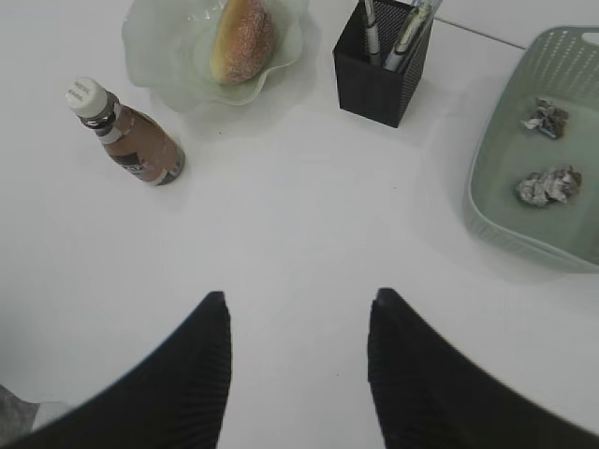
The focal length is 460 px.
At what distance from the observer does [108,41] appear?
615mm

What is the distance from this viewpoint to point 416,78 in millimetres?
487

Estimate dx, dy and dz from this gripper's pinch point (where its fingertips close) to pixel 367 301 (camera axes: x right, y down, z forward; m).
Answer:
(0.068, 0.072, 0.345)

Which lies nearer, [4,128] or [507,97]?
[507,97]

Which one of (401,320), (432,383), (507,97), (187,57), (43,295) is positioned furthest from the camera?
(187,57)

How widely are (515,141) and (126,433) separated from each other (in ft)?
1.642

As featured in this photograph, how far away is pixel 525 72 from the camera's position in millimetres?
465

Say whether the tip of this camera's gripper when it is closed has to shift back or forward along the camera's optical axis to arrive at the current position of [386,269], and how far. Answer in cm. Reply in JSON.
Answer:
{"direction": "forward", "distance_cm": 35.1}

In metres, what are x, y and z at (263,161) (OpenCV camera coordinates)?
(-0.044, -0.052, 0.530)

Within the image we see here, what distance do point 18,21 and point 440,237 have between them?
64.1 centimetres

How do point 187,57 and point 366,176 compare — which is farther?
point 187,57

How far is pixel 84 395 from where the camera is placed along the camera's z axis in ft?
1.593

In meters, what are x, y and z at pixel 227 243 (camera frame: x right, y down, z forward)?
(-0.081, 0.042, 0.508)

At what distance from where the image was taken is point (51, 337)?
1.672ft

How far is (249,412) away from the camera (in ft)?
1.487

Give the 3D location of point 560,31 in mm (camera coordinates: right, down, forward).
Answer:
(236, -160, 423)

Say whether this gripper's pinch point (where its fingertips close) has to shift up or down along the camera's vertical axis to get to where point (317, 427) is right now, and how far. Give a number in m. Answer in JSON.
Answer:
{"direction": "down", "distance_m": 0.185}

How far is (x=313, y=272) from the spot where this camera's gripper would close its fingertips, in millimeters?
365

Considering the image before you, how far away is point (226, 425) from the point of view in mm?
453

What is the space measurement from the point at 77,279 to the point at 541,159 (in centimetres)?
52.0

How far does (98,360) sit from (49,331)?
0.071m

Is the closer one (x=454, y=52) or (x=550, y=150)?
(x=550, y=150)

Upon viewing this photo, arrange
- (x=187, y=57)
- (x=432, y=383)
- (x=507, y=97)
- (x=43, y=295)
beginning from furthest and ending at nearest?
(x=187, y=57), (x=43, y=295), (x=507, y=97), (x=432, y=383)

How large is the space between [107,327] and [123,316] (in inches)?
0.81

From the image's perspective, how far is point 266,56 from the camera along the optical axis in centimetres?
53.8

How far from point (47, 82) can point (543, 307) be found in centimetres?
64.5

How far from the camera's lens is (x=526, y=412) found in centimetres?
6.7
